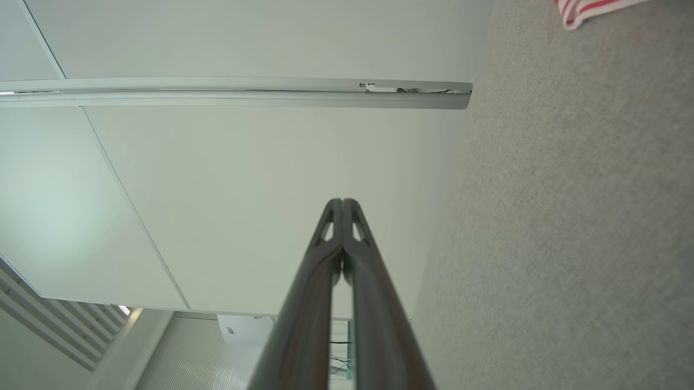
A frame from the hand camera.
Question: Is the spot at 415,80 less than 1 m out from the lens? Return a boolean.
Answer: True

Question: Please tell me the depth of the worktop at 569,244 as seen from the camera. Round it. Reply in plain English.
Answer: It's 0.16 m away.

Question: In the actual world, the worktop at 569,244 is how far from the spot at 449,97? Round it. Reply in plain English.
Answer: Straight line: 0.55 m.

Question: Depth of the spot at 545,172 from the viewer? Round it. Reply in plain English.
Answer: The camera is 0.19 m from the spot at 545,172.

